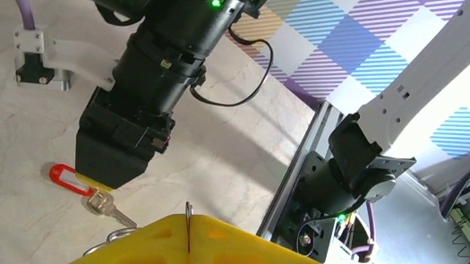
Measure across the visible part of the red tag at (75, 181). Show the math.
Actual size: about 4.7 cm
Endpoints: (50, 169), (93, 190)
Apparent size = sqrt((93 - 50)^2 + (190 - 169)^2) = 48 px
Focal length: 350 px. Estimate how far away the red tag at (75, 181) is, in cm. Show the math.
Distance from the camera = focal length * actual size / apparent size = 350 * 4.7 / 48 = 34.3 cm
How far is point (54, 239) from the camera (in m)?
0.300
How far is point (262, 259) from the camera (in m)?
0.070
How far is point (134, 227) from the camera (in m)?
0.344
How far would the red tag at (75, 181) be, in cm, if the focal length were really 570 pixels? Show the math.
Distance from the camera = focal length * actual size / apparent size = 570 * 4.7 / 48 = 55.8 cm
